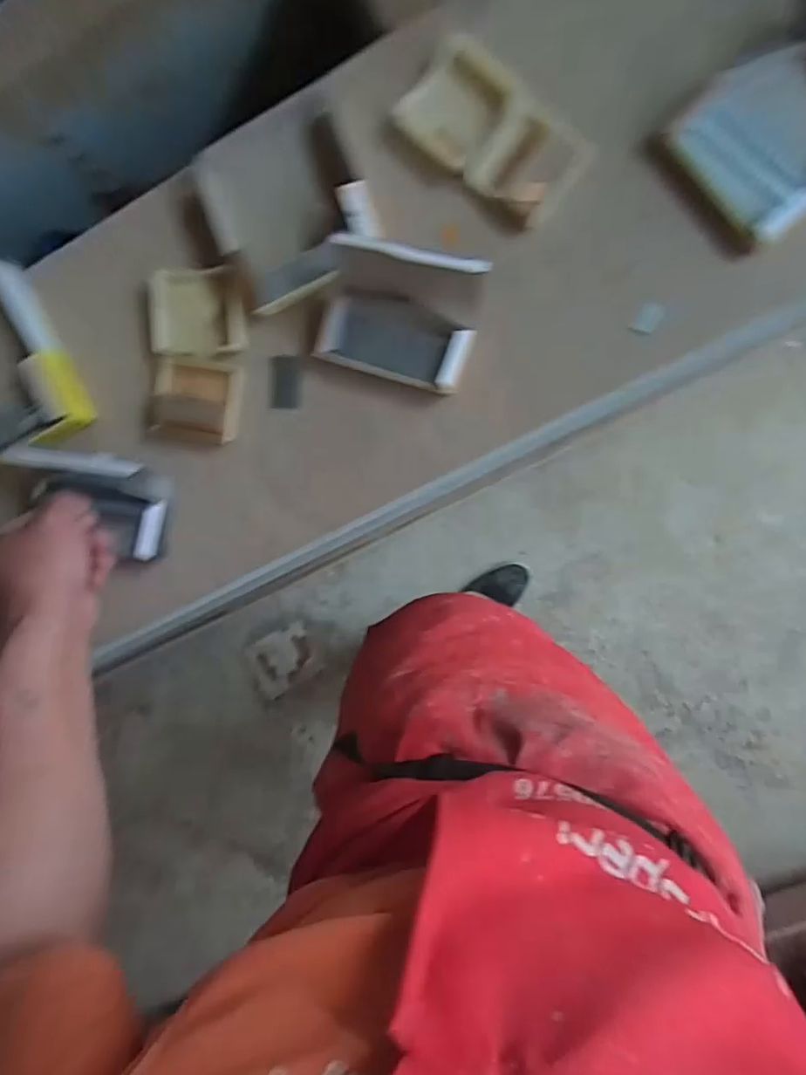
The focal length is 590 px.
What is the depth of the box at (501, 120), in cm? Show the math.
Edges: (420, 76), (568, 191)
Real size ≈ 15.1 cm
Apparent size = √((568 − 420)² + (191 − 76)²) = 187 px
Depth = focal length × real size / apparent size = 590 × 15.1 / 187 = 47.6 cm
